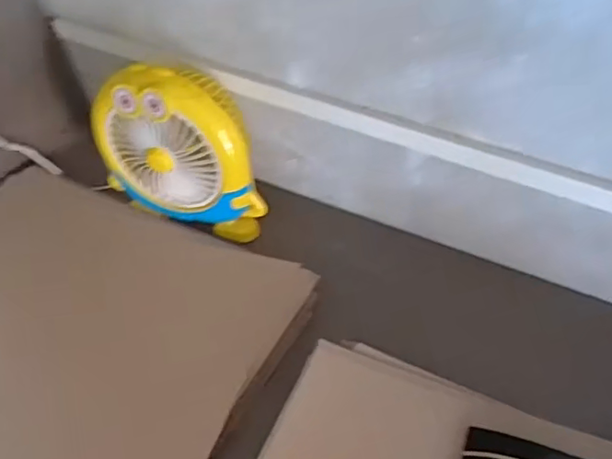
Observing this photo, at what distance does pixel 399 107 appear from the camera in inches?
29.38

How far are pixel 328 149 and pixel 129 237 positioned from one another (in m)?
0.331

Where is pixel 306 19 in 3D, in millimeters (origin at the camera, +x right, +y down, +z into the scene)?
(2, -264, 732)

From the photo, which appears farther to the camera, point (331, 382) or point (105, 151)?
point (105, 151)

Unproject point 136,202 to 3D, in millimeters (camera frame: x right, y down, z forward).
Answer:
(-273, -42, 937)

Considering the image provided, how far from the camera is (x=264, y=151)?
3.092 ft

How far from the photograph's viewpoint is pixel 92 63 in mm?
1039

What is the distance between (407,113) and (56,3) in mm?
625

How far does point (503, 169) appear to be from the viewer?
2.378ft

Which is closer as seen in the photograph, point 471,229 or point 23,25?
point 471,229

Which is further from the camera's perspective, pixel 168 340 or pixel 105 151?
pixel 105 151

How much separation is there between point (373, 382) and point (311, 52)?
1.410 ft

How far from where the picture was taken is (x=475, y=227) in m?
0.833

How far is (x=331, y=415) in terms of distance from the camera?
62.4cm

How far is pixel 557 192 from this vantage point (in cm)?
69.8

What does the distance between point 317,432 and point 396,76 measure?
1.427 ft

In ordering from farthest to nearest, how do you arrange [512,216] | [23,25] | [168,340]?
[23,25]
[512,216]
[168,340]

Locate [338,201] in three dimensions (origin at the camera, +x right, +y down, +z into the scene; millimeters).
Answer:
(53, -44, 935)

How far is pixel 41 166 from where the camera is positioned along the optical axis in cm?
101.7

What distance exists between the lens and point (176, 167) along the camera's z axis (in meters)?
0.827

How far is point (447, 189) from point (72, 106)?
2.281 feet

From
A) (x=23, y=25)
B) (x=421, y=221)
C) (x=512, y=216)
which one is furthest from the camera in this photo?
(x=23, y=25)

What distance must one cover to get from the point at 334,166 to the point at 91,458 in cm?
52.3
